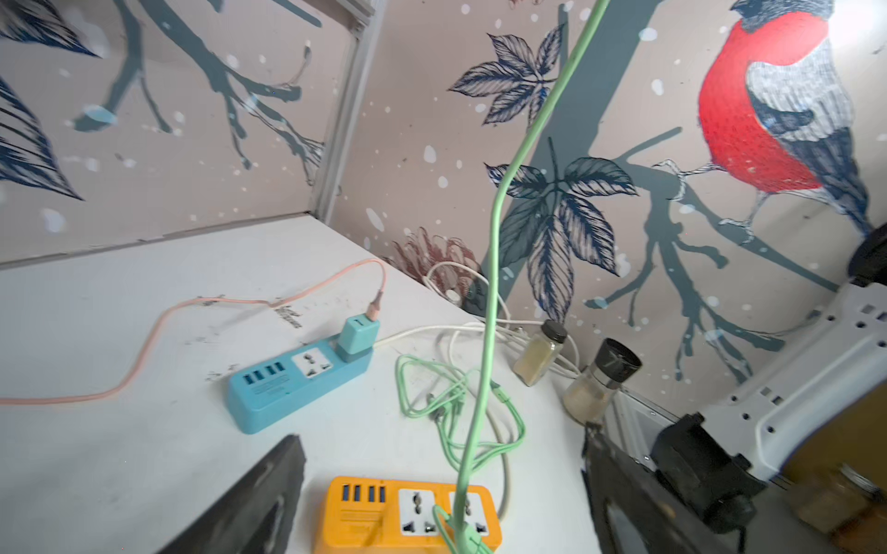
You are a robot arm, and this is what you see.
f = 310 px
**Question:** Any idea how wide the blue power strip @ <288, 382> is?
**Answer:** ~5.8 cm

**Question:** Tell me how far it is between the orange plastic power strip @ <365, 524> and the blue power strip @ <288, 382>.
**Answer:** ~14.6 cm

